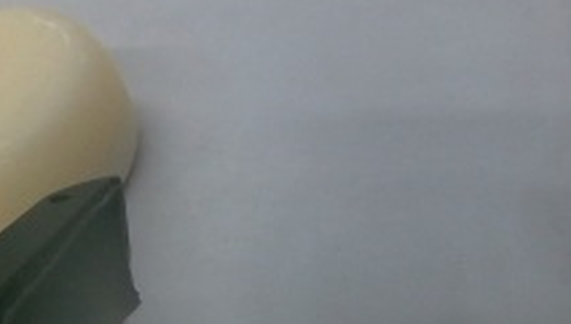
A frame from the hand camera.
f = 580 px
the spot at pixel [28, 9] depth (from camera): 16.2 cm.
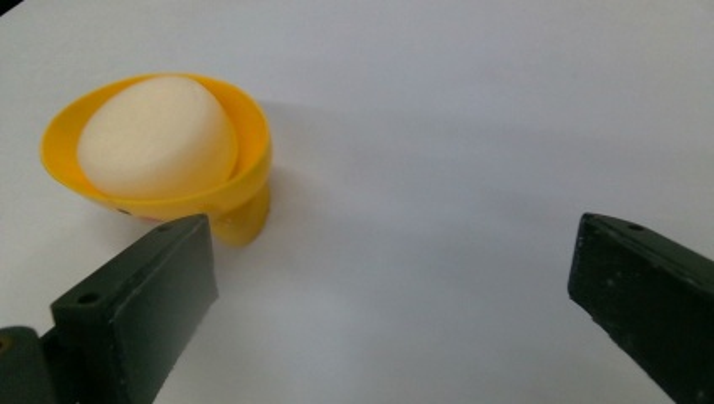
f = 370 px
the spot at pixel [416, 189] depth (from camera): 19.0 cm.
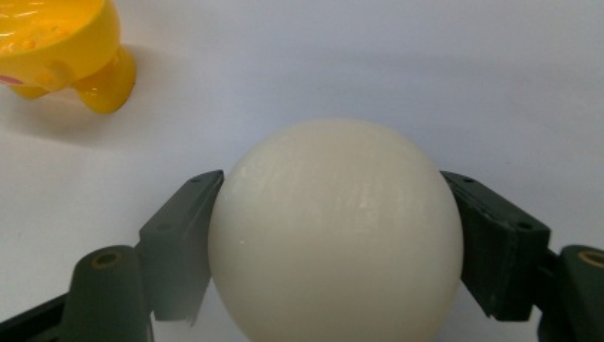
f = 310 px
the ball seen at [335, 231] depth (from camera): 6.5 cm.
